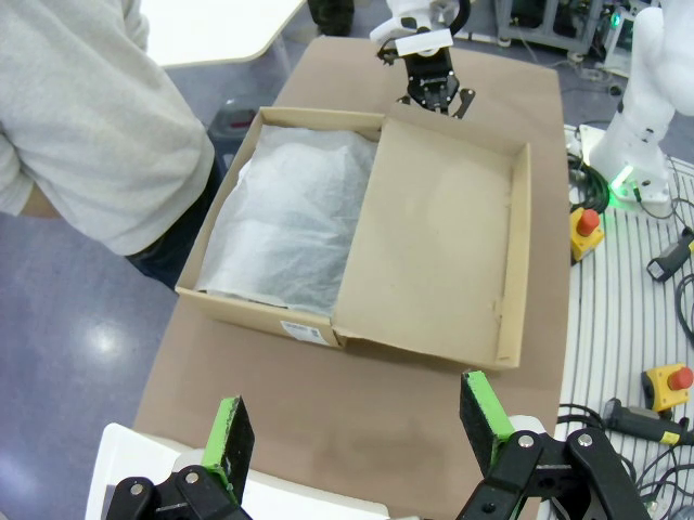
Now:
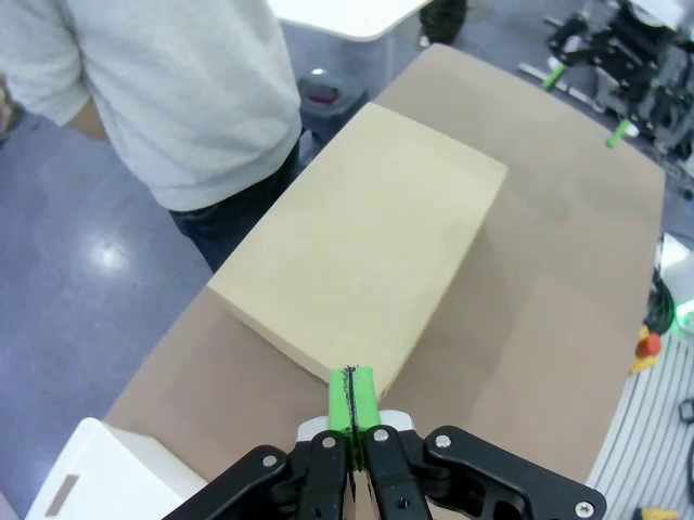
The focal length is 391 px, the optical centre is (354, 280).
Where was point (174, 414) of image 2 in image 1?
[187, 414]
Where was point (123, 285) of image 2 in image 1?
[123, 353]
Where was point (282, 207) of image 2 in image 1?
[218, 211]
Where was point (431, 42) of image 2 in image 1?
[329, 39]
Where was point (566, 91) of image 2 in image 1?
[469, 38]
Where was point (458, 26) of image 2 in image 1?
[350, 15]
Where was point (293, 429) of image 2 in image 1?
[287, 390]
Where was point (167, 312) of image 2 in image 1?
hidden
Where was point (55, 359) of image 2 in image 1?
[85, 442]
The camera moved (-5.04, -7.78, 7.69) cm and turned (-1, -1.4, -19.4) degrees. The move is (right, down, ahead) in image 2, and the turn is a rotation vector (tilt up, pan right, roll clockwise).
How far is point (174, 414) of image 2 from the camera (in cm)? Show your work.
In image 1: (187, 414)
Lens distortion: too large to triangulate
Depth by eye ≈ 46.2 cm
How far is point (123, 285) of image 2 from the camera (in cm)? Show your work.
In image 1: (123, 353)
Lens distortion: too large to triangulate
Depth by eye ≈ 151.5 cm
